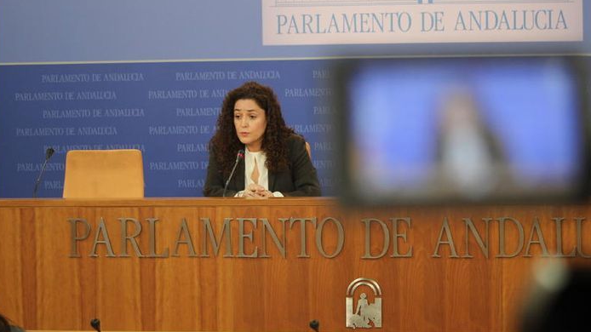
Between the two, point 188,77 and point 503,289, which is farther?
point 188,77

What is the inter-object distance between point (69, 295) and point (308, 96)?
3478 millimetres

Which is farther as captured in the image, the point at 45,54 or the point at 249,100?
the point at 45,54

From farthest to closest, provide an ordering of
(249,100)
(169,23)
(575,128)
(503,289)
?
(169,23), (249,100), (503,289), (575,128)

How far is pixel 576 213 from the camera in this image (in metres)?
3.15

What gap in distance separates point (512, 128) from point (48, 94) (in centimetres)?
534

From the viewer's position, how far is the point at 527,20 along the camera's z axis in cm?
641

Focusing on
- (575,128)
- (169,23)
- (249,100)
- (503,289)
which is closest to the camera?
(575,128)

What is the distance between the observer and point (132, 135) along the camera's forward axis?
6627 millimetres

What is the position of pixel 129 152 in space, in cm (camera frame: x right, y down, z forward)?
(-88, -7, 499)

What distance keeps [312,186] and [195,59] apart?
2144 mm

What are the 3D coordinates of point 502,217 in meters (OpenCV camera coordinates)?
(0.71, 0.18, 3.22)

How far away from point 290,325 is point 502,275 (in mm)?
739

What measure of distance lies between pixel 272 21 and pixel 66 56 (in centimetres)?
146

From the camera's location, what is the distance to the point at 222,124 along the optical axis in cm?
486

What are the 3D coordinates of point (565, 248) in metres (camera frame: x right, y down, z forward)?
(0.90, 0.27, 3.13)

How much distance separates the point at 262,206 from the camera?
3.28m

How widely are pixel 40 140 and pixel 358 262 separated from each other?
403 centimetres

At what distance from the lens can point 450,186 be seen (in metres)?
1.77

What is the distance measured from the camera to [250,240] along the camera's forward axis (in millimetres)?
3273

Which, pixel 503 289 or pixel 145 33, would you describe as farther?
pixel 145 33

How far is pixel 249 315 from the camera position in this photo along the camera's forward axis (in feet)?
10.7

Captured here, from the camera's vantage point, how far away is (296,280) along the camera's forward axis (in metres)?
3.24
